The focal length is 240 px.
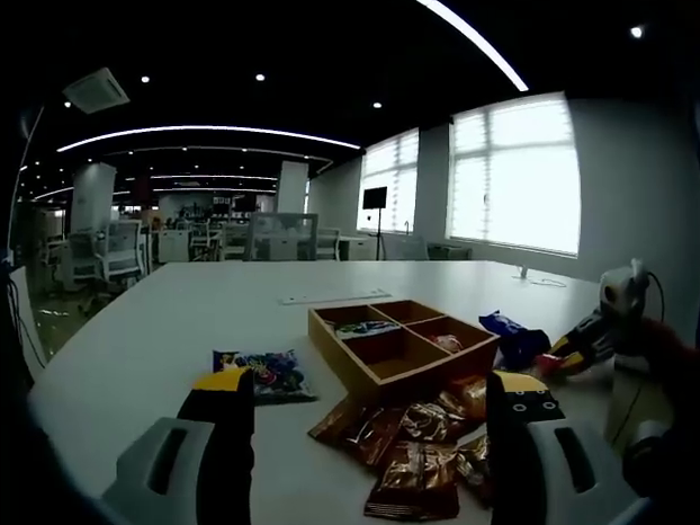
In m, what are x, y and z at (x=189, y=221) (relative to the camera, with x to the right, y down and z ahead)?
(-4.239, -1.075, 5.101)

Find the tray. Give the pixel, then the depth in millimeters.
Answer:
(400, 350), 304 millimeters

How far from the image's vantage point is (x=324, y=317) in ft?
1.204

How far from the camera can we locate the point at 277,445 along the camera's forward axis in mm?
145

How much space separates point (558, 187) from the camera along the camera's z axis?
154.8cm

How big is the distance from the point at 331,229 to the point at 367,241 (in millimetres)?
620

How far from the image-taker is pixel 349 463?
133mm

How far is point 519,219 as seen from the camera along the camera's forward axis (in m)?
2.019

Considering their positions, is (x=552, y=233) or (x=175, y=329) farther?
(x=552, y=233)

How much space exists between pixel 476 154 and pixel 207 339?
3154mm

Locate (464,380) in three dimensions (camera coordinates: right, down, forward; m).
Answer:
(0.125, 0.131, 0.216)

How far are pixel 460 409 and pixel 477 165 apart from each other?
302.7 cm

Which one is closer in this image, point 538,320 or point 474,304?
point 538,320

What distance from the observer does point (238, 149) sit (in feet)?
14.257

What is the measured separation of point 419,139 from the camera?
323.5 centimetres

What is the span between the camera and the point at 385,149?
4110mm

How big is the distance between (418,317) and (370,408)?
0.866 feet

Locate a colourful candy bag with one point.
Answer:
[262, 373]
